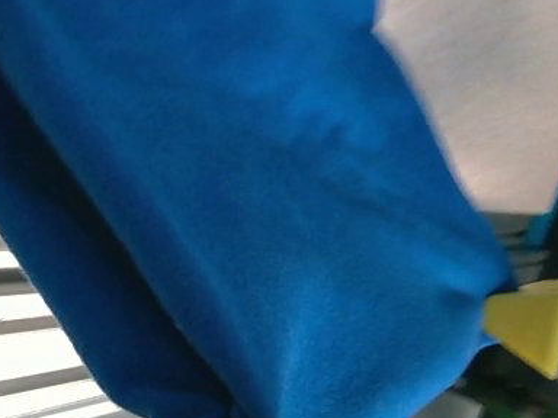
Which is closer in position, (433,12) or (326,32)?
(326,32)

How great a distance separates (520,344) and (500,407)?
0.618 feet

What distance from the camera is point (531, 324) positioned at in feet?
0.76

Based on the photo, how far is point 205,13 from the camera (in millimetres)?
205

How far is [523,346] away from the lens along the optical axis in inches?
9.14

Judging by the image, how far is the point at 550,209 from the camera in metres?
0.67

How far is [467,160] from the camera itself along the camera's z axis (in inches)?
18.46

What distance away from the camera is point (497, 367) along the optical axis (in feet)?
1.28

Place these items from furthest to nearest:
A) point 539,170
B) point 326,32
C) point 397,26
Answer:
point 539,170 → point 397,26 → point 326,32

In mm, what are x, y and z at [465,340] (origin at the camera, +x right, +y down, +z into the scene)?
(71, 50, 217)

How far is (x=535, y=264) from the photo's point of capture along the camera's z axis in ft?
2.29

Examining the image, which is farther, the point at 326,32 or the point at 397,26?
the point at 397,26

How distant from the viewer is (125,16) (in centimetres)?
17.8

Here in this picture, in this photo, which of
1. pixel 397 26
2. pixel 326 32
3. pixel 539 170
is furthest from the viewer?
pixel 539 170

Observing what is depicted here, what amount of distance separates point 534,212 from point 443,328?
18.74 inches

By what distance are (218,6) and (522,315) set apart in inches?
6.69

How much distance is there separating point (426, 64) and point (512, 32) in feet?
0.38

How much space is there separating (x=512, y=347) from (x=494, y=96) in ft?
0.93

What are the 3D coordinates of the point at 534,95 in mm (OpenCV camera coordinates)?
(222, -98, 519)

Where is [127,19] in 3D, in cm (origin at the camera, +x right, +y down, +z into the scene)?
(-4.7, -5.8, 17.8)

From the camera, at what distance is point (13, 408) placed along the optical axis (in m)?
0.23

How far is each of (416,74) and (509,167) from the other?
0.686 ft
